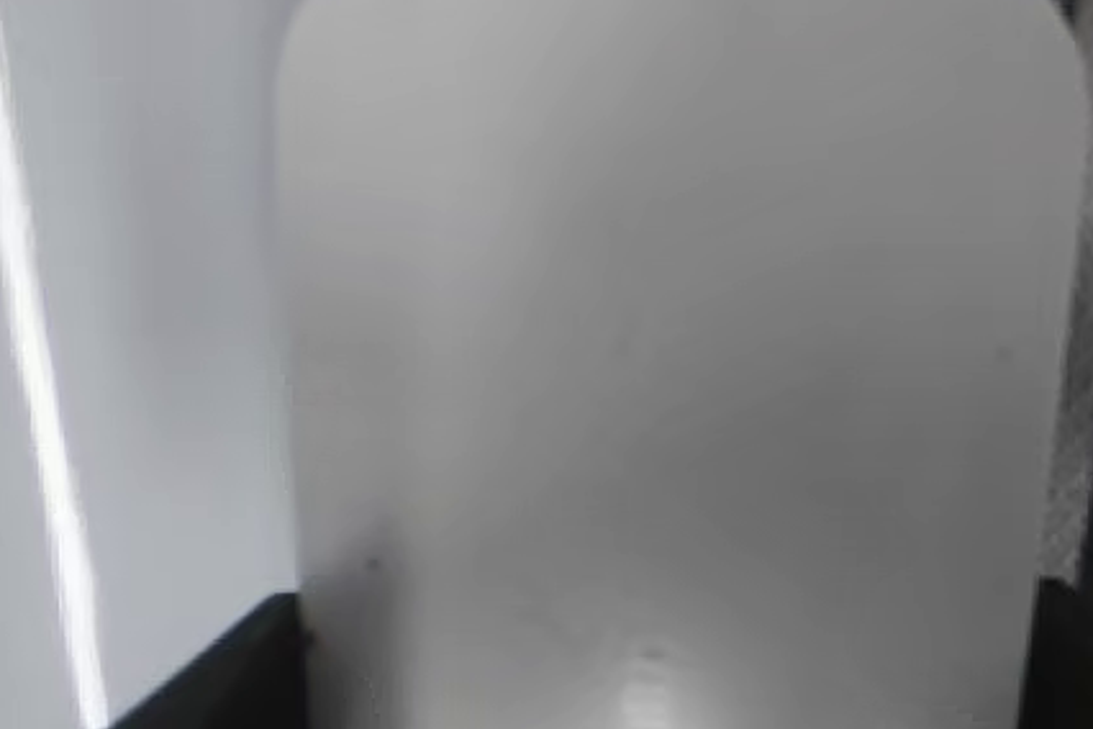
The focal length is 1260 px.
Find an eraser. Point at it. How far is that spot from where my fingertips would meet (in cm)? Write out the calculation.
Where the fingertips would meet: pixel (658, 669), depth ≈ 12.1 cm
Eraser: pixel (668, 478), depth ≈ 9.9 cm
Forward = object depth − fingertip depth = 9.9 − 12.1 = -2.2 cm
Right of the fingertips ≈ 0.1 cm
Down from the fingertips ≈ -2.0 cm
Distance = √(forward² + right² + down²) = √((-2.2)² + 0.1² + (-2.0)²) = 3.0 cm
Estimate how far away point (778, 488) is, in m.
0.10
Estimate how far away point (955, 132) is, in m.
0.09
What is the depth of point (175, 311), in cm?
14.4
